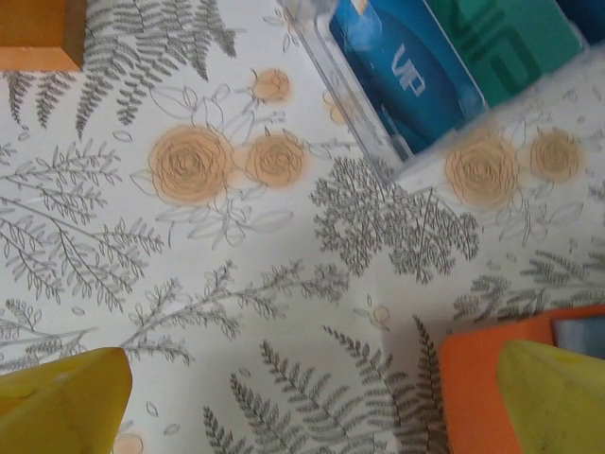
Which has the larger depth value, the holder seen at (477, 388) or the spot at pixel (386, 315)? spot at pixel (386, 315)
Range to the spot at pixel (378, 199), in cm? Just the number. 18.3
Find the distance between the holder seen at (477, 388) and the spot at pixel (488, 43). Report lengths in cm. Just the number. 13.7
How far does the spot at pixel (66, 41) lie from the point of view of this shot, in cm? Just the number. 17.1
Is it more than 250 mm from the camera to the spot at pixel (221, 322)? no
